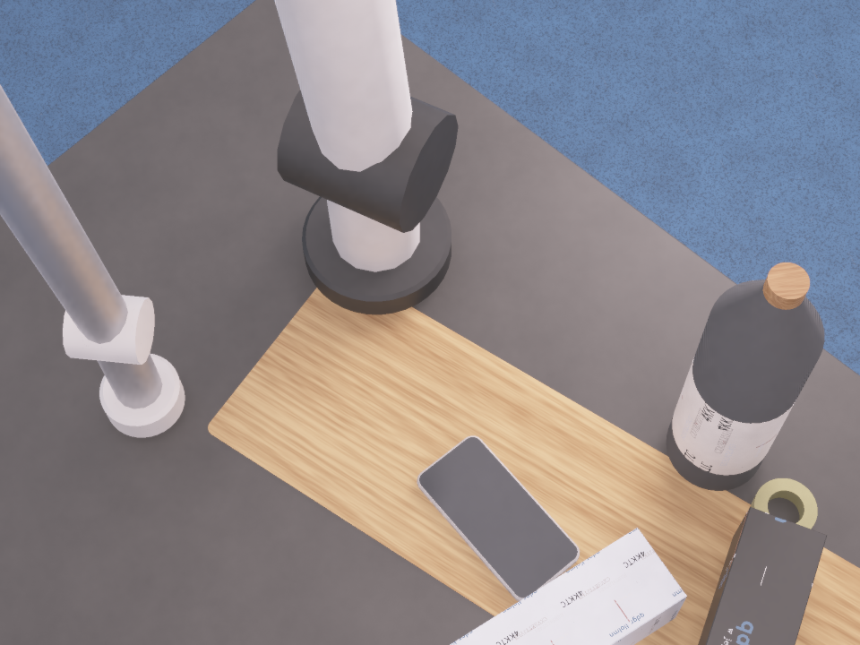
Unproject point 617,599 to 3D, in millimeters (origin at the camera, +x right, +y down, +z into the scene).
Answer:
(153, 226, 1121)

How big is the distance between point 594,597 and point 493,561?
11.2 centimetres

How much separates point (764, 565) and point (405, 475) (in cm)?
32.6

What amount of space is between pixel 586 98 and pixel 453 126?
1.277 metres

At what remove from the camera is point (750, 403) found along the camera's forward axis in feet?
3.491

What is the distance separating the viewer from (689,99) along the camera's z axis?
7.922 feet

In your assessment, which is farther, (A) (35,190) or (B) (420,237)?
(B) (420,237)

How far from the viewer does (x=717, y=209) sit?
7.584 ft

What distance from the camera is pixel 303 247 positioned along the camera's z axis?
1320 mm

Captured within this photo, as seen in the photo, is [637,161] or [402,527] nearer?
[402,527]

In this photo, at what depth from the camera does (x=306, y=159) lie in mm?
1158

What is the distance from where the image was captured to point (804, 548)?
1127 millimetres

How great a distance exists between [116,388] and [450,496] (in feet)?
1.017

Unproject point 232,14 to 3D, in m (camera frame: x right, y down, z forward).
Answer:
(-0.361, -0.562, 2.516)

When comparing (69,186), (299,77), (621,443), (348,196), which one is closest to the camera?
(299,77)

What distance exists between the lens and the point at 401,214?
1154 mm

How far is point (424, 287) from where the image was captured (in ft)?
4.270

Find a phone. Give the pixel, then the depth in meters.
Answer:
(498, 518), 1.217 meters
